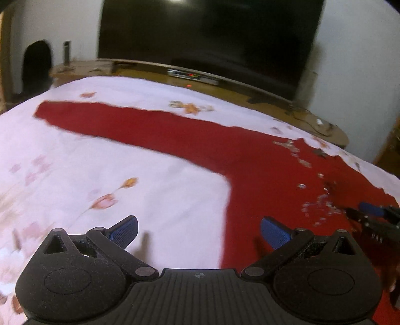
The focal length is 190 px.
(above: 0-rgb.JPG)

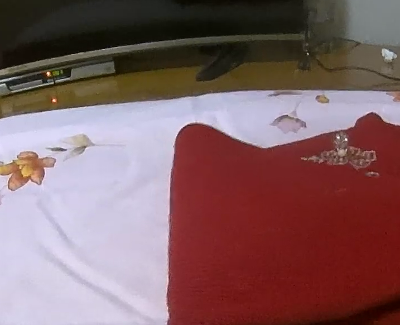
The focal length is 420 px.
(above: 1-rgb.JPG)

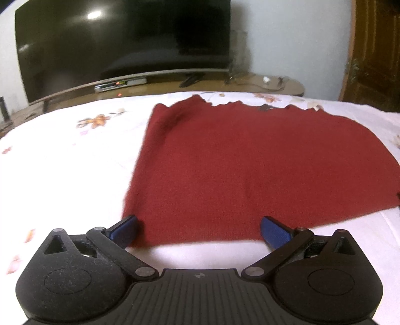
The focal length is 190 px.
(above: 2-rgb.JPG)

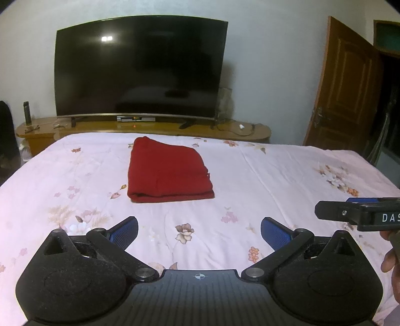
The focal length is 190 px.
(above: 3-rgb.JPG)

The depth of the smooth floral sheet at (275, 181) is 59 centimeters.
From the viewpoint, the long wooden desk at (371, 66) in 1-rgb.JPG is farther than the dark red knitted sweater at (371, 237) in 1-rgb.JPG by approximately 67 centimeters.
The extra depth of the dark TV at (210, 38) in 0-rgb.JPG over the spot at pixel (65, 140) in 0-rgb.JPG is 49 centimeters.
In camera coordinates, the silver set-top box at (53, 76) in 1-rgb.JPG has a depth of 85 centimeters.
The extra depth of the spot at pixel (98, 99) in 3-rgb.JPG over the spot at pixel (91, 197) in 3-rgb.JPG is 65 centimeters.
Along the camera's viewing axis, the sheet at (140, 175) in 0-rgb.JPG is 20 centimeters out.
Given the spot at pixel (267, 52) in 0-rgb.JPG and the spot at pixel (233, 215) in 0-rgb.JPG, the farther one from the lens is the spot at pixel (267, 52) in 0-rgb.JPG.
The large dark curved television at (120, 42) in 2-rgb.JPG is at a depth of 65 centimeters.
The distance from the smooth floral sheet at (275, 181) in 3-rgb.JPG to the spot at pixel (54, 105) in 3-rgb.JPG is 183 centimeters.
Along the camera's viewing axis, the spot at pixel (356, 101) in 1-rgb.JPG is 39 centimeters out.
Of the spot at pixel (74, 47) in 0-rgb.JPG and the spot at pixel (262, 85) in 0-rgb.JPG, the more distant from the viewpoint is the spot at pixel (74, 47) in 0-rgb.JPG.
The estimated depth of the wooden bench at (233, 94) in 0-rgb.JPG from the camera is 84 centimeters.
